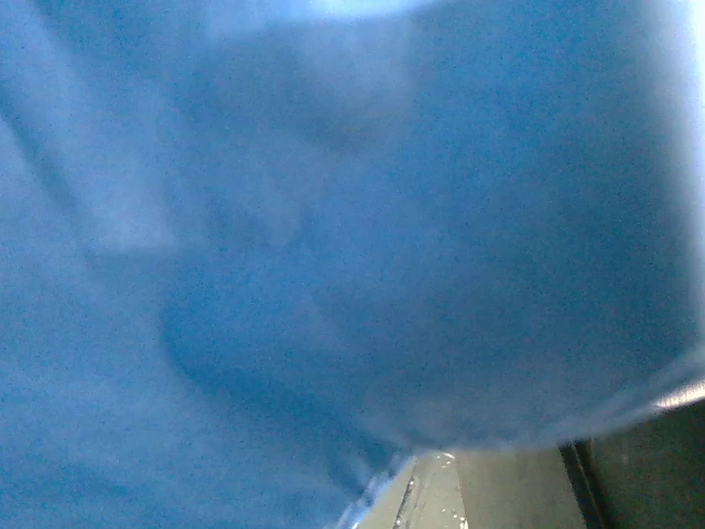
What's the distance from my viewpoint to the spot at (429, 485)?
Maybe 15.9 in.
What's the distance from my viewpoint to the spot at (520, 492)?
Maybe 3.0 in.
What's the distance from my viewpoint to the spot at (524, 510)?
Maybe 3.0 in.
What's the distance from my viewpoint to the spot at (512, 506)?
Maybe 3.1 in.
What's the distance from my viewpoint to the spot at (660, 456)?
Maybe 1.8 in.
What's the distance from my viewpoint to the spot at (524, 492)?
Maybe 2.9 in.
